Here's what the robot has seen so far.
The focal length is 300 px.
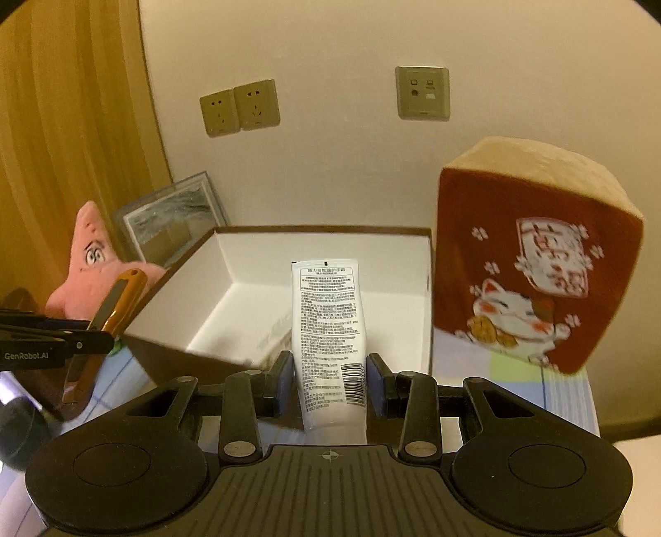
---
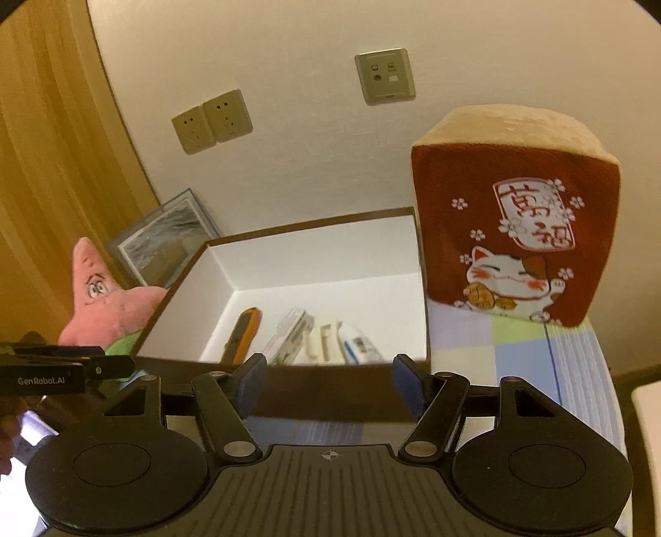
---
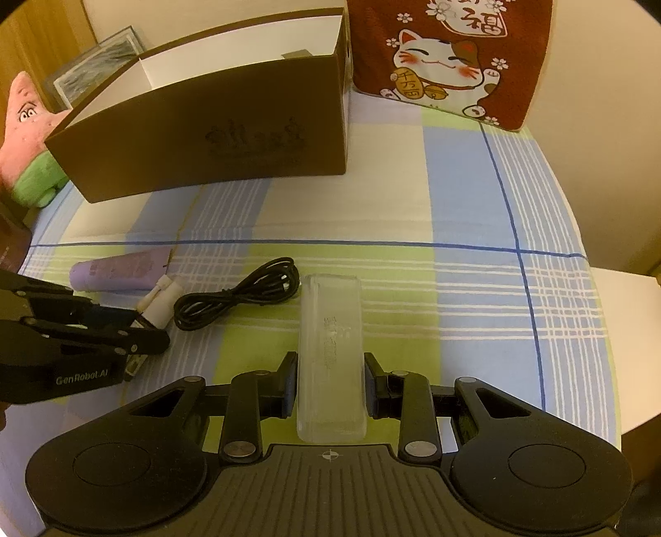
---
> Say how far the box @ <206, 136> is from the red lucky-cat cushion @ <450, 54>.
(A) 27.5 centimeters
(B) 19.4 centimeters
A
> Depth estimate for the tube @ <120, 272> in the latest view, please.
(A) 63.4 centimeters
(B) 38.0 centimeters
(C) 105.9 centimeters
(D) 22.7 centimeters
D
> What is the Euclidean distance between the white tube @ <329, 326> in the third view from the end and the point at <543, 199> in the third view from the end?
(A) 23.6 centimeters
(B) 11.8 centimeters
A
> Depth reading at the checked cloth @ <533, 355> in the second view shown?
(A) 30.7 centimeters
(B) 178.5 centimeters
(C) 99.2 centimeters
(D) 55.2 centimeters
A
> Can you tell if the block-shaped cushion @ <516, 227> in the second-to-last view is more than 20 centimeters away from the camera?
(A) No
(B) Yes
B
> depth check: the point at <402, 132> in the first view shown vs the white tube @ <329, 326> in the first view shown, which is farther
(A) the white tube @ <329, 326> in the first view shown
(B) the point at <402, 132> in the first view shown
B
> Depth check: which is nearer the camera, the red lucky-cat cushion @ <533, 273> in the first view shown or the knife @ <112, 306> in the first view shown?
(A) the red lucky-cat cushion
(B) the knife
B
